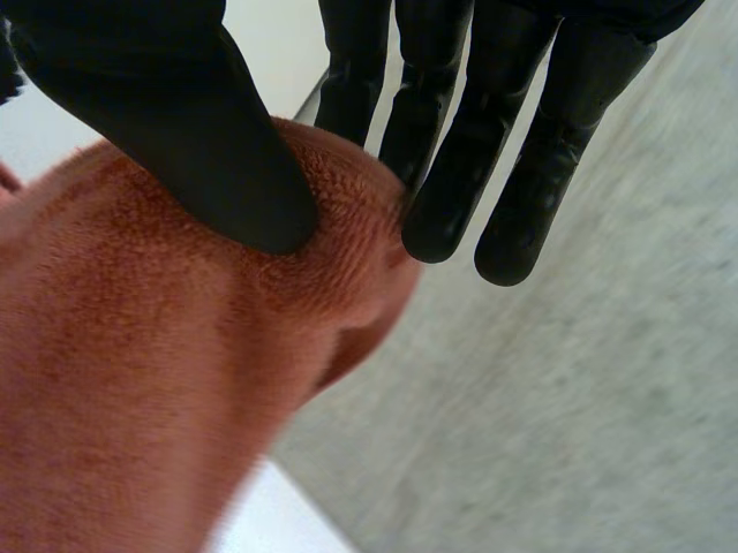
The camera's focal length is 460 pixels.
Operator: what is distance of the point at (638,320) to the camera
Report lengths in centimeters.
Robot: The depth of the point at (638,320) is 55.6 centimeters.
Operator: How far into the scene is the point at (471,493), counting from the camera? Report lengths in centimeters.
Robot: The point at (471,493) is at a depth of 58.2 centimeters.
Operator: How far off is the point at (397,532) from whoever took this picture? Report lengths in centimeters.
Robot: From the lens, the point at (397,532) is about 60.7 centimeters away.
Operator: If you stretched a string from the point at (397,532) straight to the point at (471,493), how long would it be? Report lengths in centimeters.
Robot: The point at (397,532) and the point at (471,493) sit about 11.7 centimeters from each other.
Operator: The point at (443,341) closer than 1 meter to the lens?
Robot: yes
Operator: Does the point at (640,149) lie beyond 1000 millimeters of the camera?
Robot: no
